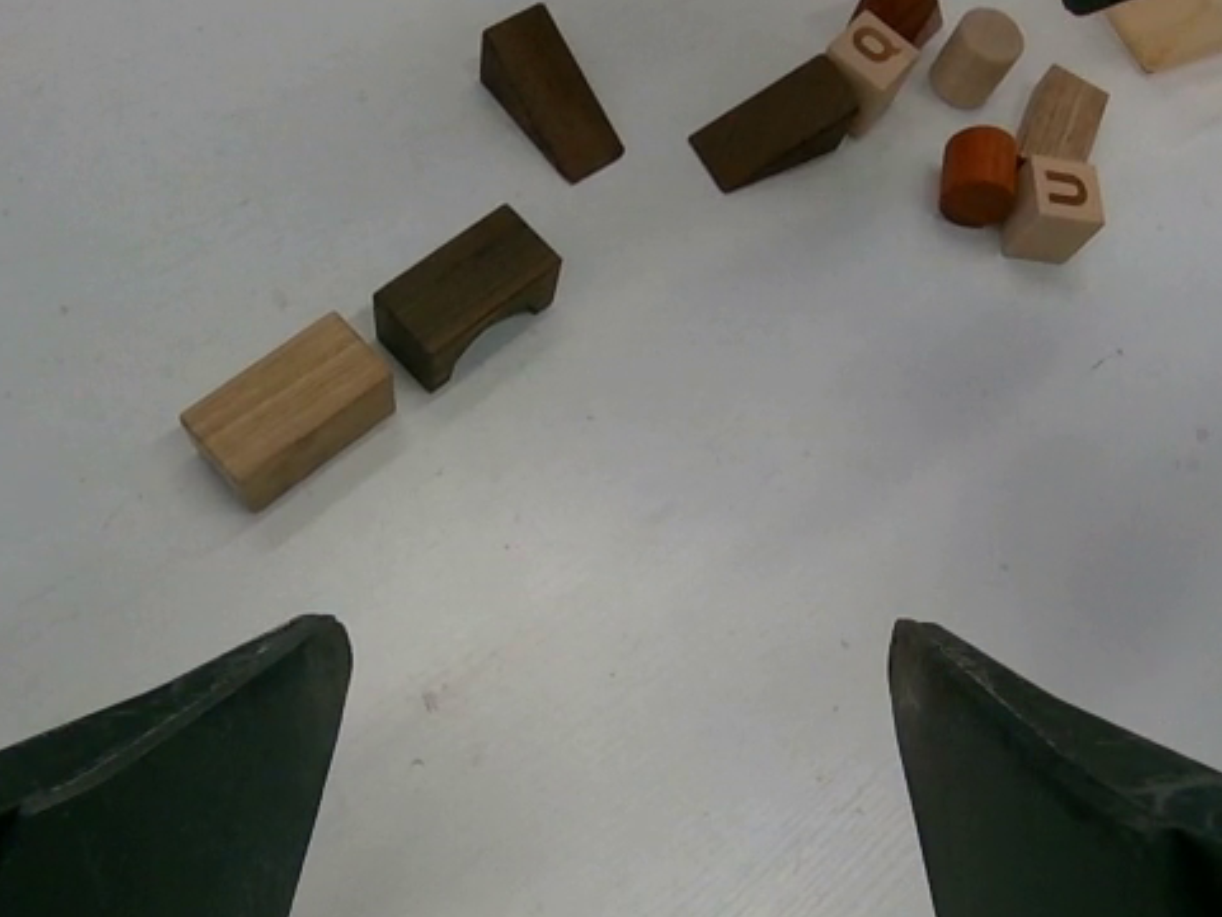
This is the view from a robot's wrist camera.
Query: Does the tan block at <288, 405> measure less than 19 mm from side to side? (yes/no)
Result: no
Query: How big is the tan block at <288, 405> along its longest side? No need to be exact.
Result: 62 mm
